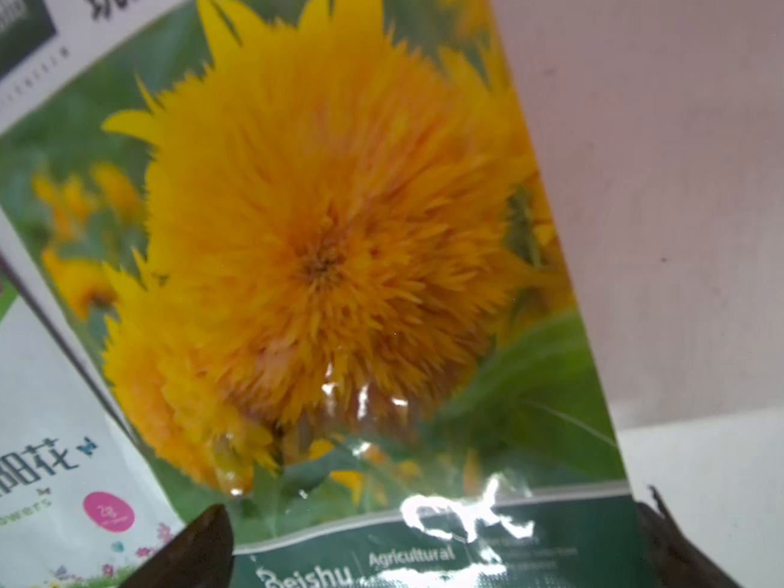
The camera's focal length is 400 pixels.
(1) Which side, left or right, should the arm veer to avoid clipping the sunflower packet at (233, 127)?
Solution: right
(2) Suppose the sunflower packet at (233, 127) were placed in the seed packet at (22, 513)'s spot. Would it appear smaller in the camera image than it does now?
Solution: yes
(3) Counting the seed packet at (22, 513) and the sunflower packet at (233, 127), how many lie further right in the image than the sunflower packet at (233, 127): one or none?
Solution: none
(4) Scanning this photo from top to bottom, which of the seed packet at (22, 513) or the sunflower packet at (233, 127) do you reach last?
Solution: the seed packet
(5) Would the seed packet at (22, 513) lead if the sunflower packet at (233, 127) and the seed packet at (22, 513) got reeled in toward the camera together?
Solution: no
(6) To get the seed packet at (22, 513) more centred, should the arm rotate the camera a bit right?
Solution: no
